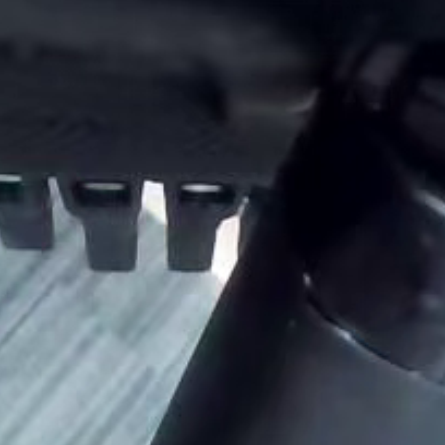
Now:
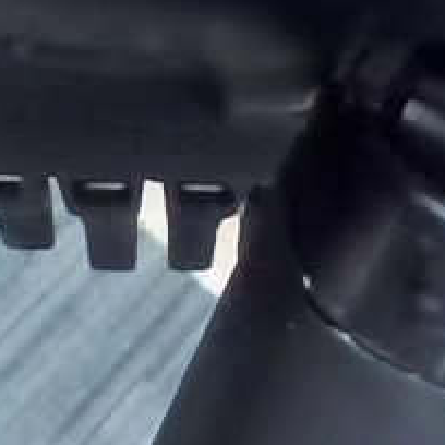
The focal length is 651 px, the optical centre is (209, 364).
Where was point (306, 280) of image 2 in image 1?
on the gripper
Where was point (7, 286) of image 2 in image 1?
out of view
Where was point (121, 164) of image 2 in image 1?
on the gripper
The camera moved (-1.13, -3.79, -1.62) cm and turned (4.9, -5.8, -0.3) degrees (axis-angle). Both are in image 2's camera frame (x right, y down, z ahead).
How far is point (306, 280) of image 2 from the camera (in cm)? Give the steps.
Same point in image 1: it moves with the camera, so can't triangulate
Depth by eye ≈ 5.5 cm
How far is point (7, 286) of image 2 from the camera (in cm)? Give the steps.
Same point in image 1: out of view, so can't triangulate
Depth by eye ≈ 60.5 cm
